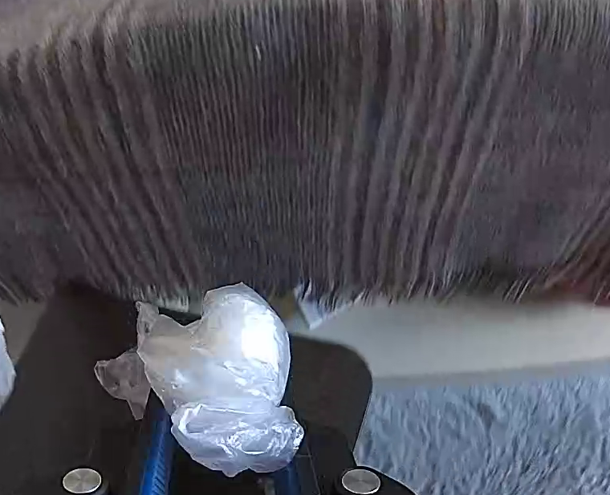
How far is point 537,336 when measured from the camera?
409 millimetres

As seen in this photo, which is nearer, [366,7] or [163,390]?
[163,390]

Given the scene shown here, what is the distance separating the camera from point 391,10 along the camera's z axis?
0.132 meters

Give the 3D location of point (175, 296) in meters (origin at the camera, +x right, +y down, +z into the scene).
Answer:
(-0.071, 0.027, 0.265)

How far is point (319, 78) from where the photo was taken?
0.484 feet

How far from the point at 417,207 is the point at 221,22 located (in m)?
0.108

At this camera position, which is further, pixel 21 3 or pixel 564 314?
pixel 564 314

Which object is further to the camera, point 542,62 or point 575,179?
point 575,179

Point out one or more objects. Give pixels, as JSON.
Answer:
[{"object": "crumpled clear plastic wrapper", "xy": [222, 376]}]

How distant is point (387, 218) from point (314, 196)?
0.034 m

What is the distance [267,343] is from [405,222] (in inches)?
4.93

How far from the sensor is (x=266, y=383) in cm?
9.2

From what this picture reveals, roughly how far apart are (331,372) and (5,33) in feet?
0.674

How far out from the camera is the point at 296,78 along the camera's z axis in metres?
0.148

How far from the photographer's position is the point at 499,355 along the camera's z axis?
0.408 metres

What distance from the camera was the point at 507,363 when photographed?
407 mm

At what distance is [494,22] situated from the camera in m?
0.131

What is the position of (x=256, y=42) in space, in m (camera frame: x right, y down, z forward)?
(-0.013, -0.061, 0.138)
